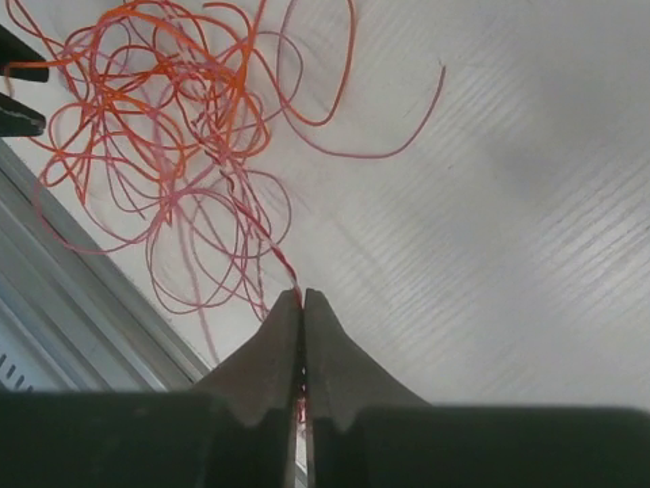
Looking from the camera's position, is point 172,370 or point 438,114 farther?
point 172,370

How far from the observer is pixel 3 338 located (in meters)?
0.400

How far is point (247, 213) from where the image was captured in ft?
0.998

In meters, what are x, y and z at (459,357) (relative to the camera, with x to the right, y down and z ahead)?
(0.071, 0.059, 0.281)

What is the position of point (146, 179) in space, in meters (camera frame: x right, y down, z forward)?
(-0.110, -0.040, 0.322)

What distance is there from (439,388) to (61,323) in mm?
269

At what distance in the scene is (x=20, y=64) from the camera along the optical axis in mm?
217

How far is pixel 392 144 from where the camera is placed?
269mm

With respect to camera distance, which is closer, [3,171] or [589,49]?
[589,49]

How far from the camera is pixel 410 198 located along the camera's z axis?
0.271 m

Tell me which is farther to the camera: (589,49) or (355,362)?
(589,49)

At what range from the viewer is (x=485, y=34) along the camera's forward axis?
0.244 meters

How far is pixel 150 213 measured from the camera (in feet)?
1.071

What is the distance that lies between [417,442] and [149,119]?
313 mm

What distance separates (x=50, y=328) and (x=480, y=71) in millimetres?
336

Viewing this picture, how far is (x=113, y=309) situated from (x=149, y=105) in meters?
0.142

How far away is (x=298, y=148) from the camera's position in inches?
11.24

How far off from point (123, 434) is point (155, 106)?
0.306 meters

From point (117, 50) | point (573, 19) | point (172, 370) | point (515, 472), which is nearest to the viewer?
point (515, 472)

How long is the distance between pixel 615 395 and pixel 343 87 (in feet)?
0.667

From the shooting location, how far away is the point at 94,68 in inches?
12.51

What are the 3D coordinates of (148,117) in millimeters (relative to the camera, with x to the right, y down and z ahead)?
(-106, -76, 312)

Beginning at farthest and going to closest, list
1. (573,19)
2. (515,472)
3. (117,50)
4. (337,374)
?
1. (117,50)
2. (573,19)
3. (337,374)
4. (515,472)
